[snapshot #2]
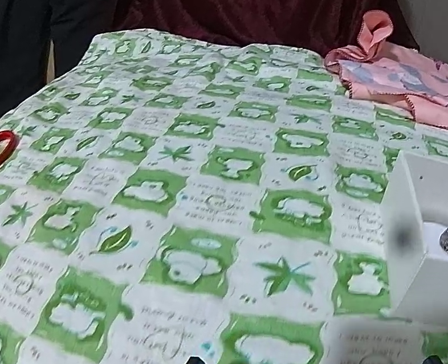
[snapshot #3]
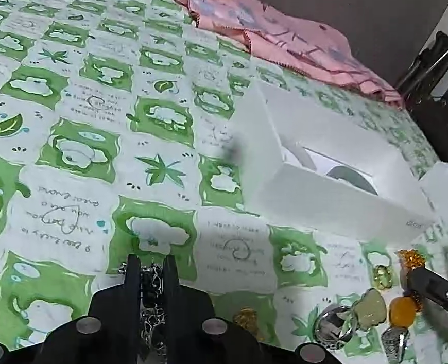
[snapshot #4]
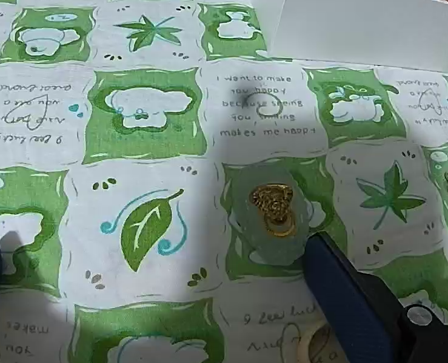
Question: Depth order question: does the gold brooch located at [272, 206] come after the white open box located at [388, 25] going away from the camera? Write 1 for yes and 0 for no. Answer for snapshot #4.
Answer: 0

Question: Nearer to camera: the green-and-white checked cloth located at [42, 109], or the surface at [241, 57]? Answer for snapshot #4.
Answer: the green-and-white checked cloth located at [42, 109]

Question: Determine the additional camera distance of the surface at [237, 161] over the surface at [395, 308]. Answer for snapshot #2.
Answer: 115 millimeters

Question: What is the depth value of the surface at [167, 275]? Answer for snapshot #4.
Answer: 111 millimeters

